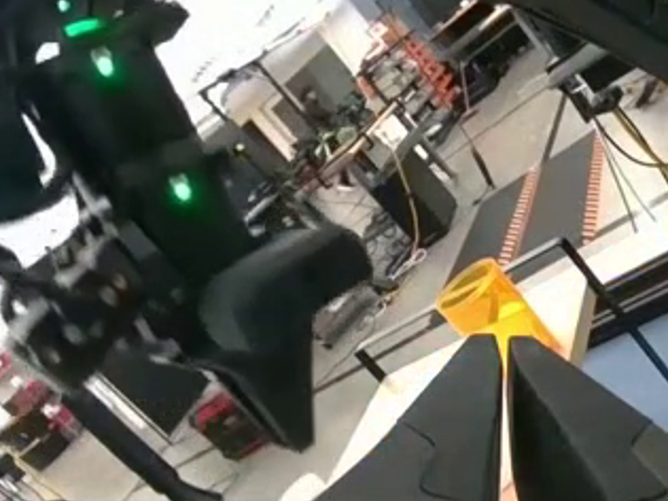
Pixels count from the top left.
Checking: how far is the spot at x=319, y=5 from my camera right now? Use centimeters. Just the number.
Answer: 423
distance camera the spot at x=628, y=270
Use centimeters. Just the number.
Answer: 65
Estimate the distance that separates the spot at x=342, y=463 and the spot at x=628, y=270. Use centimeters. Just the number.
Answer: 36
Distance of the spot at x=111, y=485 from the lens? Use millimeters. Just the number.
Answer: 3880
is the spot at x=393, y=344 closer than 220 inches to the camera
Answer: Yes.
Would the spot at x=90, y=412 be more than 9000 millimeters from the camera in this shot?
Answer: No.
